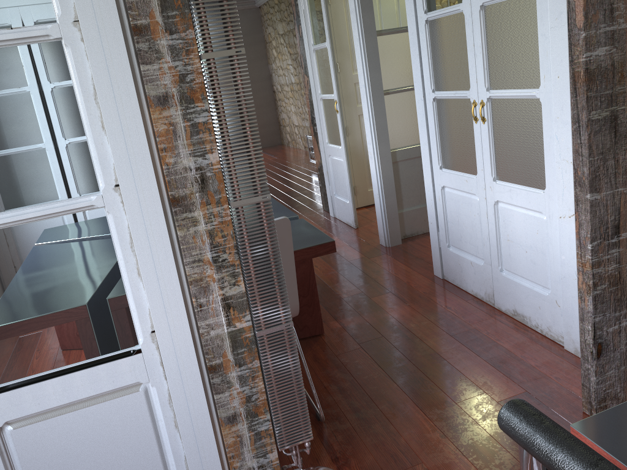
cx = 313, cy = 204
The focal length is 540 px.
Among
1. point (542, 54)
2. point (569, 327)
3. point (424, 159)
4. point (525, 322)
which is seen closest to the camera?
point (542, 54)

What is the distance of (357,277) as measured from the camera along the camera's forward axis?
3.71 m

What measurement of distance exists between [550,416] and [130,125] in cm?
184

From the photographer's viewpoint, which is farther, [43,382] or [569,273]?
[569,273]

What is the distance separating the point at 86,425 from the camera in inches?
60.2

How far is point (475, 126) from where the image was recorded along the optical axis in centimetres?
279

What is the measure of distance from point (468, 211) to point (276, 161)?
651 centimetres

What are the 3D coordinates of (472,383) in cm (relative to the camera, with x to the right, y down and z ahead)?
(69, 78, 235)

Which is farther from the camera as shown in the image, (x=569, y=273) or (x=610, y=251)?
(x=569, y=273)

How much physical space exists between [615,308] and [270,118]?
32.4 feet

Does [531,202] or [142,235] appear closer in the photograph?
[142,235]

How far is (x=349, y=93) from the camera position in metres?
5.20

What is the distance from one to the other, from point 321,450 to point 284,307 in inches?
32.2

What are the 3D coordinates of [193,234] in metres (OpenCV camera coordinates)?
(-0.33, 0.08, 1.49)

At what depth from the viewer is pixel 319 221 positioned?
521cm

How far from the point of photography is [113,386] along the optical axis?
1522 mm

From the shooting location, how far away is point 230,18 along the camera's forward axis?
55.4 inches

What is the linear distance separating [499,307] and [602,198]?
4.12 ft

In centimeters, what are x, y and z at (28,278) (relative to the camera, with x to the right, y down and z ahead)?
(-74, 19, 141)

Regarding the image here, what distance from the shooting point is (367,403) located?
7.64 ft

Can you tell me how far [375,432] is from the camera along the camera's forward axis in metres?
2.14

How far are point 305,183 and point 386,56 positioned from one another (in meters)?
3.21

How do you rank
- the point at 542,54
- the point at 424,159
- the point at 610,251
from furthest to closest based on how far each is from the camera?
the point at 424,159
the point at 542,54
the point at 610,251
